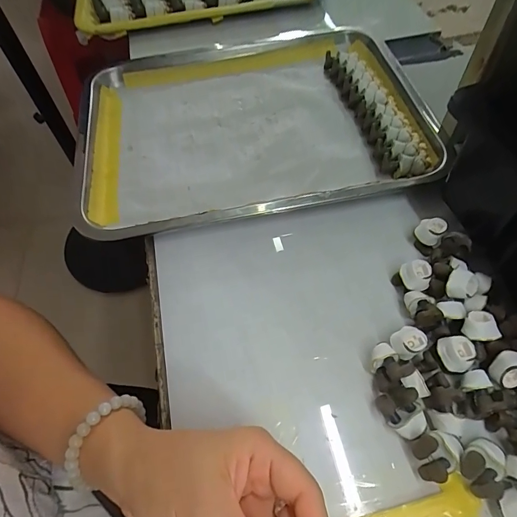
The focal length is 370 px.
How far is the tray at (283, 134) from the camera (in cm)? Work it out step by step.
Endpoints: (75, 175), (434, 115)
Real size ≈ 39.1 cm
Size in pixels = √((434 − 75)² + (175 − 115)²) = 364 px
Depth = focal length × real size / size in pixels = 370 × 39.1 / 364 = 39.7 cm
